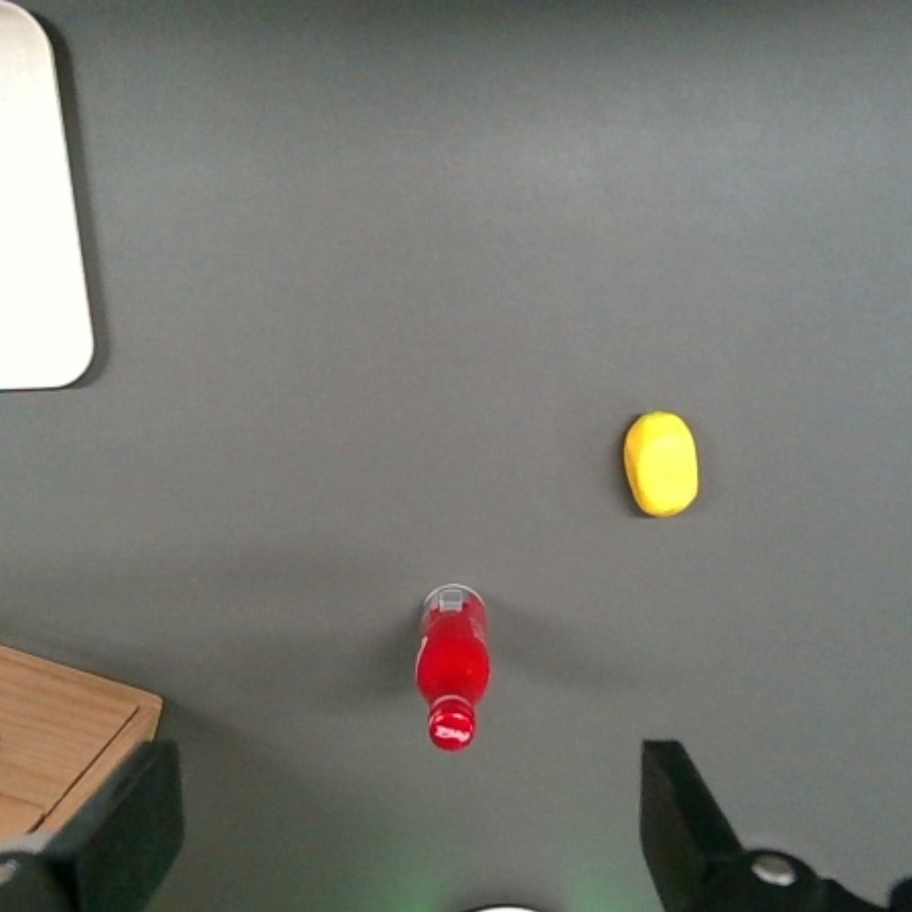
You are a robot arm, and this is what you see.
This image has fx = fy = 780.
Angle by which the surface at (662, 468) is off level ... 3°
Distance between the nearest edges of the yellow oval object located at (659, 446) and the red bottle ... 141 mm
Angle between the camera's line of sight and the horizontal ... 80°
